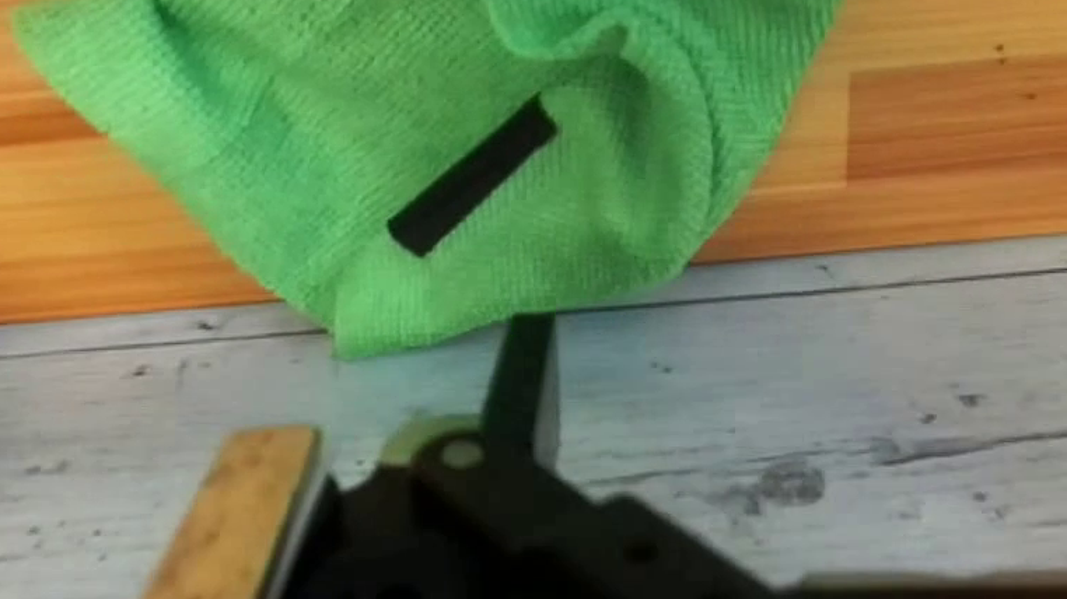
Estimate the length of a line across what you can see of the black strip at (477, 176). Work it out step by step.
True span ≈ 4.3 cm
Edges: (400, 244), (547, 115)
Span in the image = √((547 − 400)² + (244 − 115)²) = 196 px
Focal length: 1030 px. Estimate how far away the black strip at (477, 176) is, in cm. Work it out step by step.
Depth = focal length × true span / span in the image = 1030 × 4.3 / 196 = 22.6 cm
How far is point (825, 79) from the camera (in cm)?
23.9
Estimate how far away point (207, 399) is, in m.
0.242
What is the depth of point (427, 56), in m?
0.218
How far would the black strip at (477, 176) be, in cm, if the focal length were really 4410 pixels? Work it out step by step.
Depth = focal length × true span / span in the image = 4410 × 4.3 / 196 = 96.8 cm
